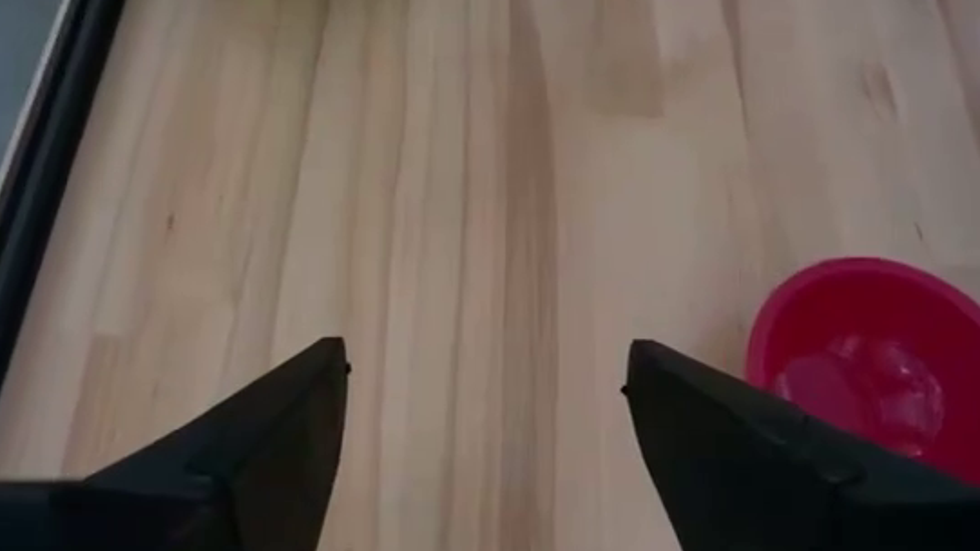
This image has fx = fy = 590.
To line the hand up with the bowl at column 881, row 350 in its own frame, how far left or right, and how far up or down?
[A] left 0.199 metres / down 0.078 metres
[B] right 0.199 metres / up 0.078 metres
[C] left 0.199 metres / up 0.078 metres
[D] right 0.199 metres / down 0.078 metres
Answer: D
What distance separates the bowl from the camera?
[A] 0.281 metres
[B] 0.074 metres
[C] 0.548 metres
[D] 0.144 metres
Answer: A
